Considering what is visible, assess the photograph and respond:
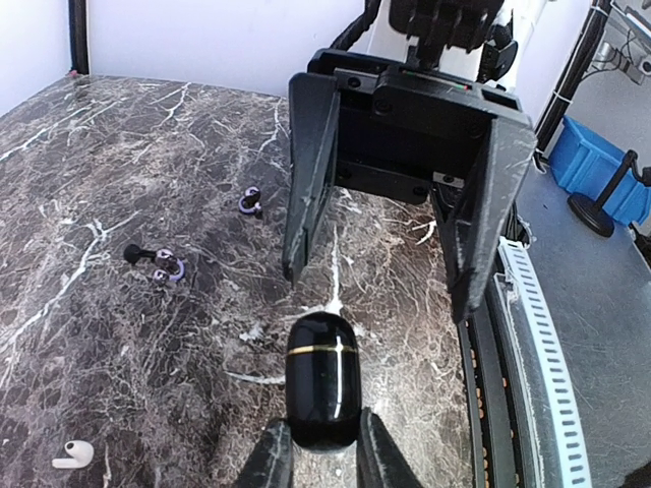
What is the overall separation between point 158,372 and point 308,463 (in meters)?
0.114

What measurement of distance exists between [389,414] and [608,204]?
648mm

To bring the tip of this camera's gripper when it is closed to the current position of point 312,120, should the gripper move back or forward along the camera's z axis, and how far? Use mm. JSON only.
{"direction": "forward", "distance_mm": 32}

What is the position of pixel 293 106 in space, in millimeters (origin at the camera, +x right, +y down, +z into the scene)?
(-9, -53, 126)

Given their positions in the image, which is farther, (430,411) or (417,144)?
(430,411)

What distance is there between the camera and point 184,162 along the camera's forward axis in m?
0.379

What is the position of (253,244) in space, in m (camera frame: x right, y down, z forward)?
(-0.056, -0.001, 0.309)

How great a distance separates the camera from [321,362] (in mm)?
91

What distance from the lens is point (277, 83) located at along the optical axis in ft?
2.038

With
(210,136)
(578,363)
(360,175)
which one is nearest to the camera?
(360,175)

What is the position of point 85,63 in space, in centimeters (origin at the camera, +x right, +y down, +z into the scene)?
(-52.2, -41.2, 59.4)

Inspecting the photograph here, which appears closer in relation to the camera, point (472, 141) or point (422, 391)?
point (472, 141)

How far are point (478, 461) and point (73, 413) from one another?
0.279m

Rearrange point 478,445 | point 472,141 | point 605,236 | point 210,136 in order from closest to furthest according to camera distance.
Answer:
point 472,141 → point 478,445 → point 210,136 → point 605,236

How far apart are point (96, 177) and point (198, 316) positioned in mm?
222

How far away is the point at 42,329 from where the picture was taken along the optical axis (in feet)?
0.661

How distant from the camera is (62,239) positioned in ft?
0.865

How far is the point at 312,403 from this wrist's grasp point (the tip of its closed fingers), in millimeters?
15

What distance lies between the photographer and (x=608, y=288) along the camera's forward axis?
0.374 m

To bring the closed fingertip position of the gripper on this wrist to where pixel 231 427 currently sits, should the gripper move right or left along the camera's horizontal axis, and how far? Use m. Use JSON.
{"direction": "left", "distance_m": 0.056}

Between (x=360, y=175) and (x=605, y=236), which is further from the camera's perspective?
(x=605, y=236)

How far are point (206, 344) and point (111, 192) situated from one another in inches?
8.05

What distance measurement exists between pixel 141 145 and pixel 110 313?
0.246 meters

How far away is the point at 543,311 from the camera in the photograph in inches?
12.41

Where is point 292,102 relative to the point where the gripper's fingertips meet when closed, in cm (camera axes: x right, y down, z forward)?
(-1.2, -10.9, 3.4)

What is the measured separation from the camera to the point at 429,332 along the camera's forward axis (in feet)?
0.909

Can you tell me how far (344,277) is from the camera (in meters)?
0.302
